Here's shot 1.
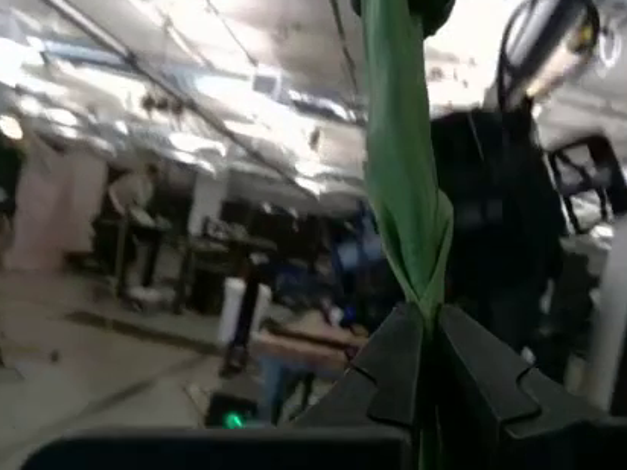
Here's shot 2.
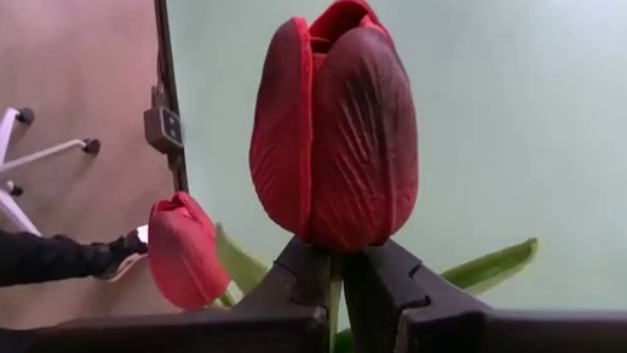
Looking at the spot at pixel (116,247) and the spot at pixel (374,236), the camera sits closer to the spot at pixel (374,236).
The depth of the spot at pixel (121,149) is 1.6 m.
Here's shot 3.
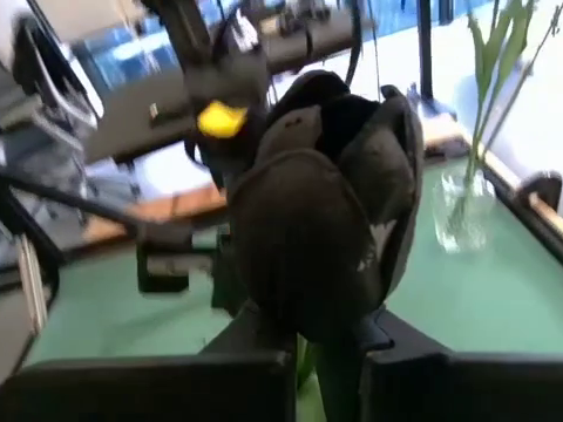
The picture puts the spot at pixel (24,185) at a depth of 0.6 m.
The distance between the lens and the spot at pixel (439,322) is 0.4 m.
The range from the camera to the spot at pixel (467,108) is 2.4 m.
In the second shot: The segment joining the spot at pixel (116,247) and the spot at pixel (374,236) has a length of 1.5 m.
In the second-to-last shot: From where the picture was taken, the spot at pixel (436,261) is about 0.4 m away.
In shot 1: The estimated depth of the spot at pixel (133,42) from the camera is 4.6 m.
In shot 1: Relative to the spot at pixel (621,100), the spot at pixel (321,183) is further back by 2.1 m.
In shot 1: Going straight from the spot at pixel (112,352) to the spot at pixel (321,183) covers 2.7 m.
